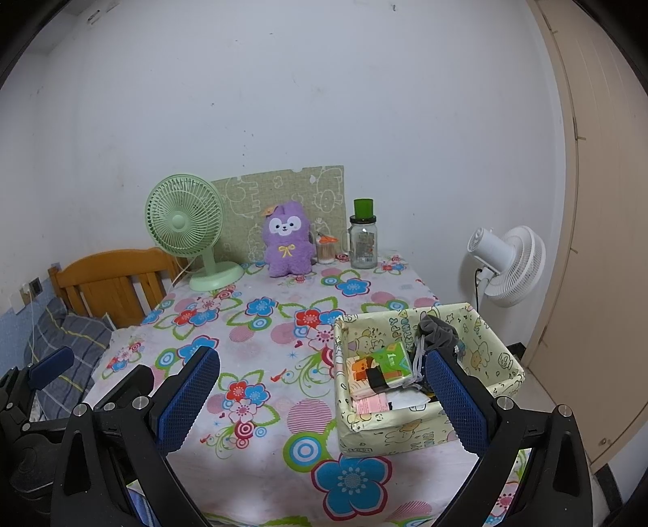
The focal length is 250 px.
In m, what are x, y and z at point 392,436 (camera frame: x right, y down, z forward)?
(0.063, 0.142, 0.186)

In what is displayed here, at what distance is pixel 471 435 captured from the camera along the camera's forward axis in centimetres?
6.0

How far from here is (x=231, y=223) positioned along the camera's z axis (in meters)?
0.748

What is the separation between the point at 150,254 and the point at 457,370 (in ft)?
3.044

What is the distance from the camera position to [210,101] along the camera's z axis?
57.3 centimetres

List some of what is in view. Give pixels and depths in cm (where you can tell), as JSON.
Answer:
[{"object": "glass jar", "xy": [363, 245]}, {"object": "purple plush toy", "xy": [286, 239], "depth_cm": 66.0}]

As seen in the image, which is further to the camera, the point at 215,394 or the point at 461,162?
the point at 461,162

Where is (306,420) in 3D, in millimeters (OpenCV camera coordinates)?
(-19, 179, 279)

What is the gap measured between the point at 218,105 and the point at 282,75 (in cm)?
21.7

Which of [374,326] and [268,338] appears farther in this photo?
[268,338]

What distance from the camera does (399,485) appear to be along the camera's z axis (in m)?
0.182

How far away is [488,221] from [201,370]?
0.993 m

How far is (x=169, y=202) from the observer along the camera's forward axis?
48.9 centimetres

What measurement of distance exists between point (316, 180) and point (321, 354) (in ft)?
1.721

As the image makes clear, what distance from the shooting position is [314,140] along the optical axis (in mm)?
655

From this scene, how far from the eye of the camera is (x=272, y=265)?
666mm

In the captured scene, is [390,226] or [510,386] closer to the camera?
[510,386]

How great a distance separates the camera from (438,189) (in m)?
0.725
